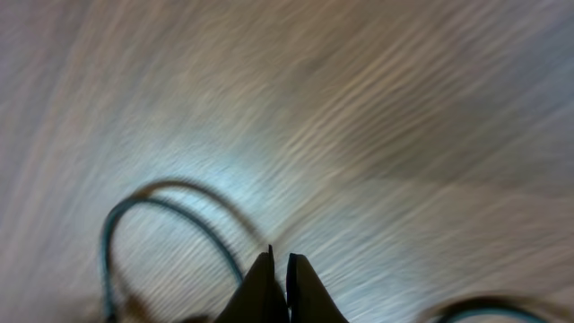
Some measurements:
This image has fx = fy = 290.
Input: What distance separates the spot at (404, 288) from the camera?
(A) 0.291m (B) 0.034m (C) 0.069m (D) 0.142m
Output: D
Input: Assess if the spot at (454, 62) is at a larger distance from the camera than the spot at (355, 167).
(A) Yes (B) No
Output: B
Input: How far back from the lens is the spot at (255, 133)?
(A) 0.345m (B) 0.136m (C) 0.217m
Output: B
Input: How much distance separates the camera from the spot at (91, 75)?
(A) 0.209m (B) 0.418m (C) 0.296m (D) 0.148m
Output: D
